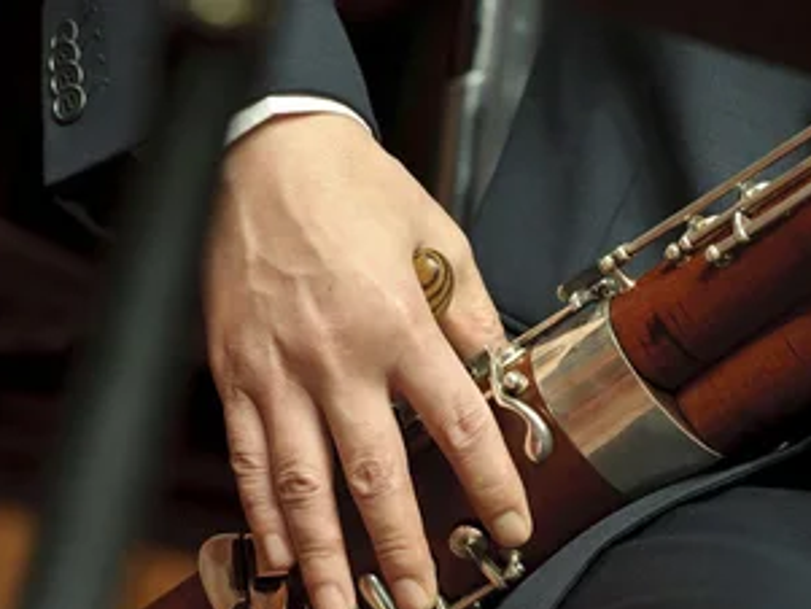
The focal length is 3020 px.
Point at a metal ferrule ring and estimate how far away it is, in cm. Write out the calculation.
Pixel: (612, 408)
Edges: (550, 335), (674, 481)
Size in pixels = √((674 − 550)² + (481 − 335)²) = 192 px
Actual size ≈ 7.2 cm
Distance = focal length × actual size ÷ size in pixels = 3020 × 7.2 ÷ 192 = 113.2 cm
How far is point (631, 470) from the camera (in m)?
1.141
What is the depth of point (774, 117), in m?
1.226
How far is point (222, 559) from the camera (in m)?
1.170
